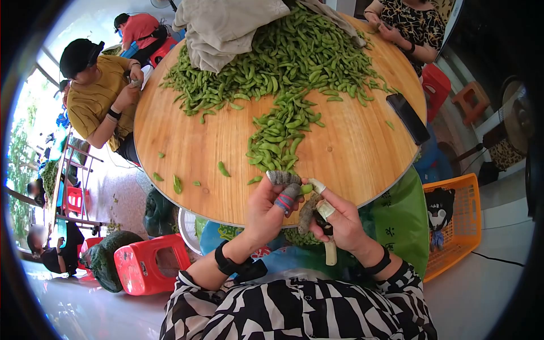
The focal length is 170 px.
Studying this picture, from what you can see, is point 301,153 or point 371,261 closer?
point 371,261

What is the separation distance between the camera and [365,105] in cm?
38.9

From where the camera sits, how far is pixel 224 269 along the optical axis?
0.271 m

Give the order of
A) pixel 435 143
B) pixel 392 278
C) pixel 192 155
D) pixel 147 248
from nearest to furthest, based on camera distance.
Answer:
pixel 392 278 → pixel 192 155 → pixel 147 248 → pixel 435 143

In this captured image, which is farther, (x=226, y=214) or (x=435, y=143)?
(x=435, y=143)

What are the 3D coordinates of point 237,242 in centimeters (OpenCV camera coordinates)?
(-6.1, 11.1, 27.5)

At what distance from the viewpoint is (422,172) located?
2.873 feet

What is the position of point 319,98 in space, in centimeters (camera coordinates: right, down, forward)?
(12.1, -20.7, 41.1)

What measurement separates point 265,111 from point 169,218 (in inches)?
42.42

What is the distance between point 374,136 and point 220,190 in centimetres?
39.2

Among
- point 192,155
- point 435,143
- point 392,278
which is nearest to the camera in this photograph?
point 392,278

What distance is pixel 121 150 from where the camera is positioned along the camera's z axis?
63.3cm

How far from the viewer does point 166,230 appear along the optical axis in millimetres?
1018

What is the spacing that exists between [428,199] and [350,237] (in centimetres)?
134.7

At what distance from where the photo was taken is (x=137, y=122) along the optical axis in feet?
1.588

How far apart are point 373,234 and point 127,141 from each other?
1114 millimetres

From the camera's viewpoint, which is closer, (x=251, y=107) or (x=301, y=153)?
(x=301, y=153)

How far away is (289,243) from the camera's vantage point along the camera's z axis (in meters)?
0.502

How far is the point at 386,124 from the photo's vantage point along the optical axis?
36.9cm

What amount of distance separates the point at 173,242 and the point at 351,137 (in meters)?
1.110

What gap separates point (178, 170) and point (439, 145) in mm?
1653

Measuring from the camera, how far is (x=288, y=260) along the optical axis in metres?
0.330

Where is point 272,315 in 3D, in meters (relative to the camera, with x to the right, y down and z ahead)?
(-0.002, 0.178, 0.172)
